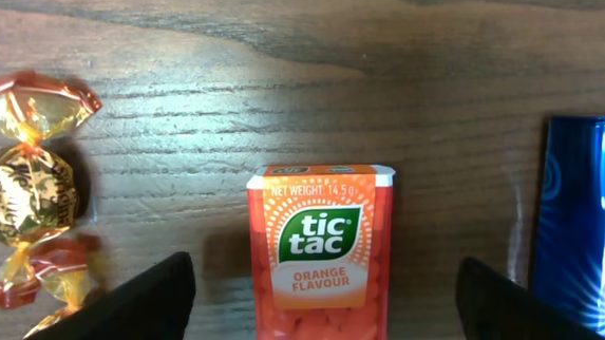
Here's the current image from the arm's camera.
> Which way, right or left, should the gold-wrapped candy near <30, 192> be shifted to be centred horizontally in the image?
Right.
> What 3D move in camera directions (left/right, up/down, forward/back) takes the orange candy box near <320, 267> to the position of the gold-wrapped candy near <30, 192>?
7.6 cm left, then 2.0 cm up, then 0.1 cm back.
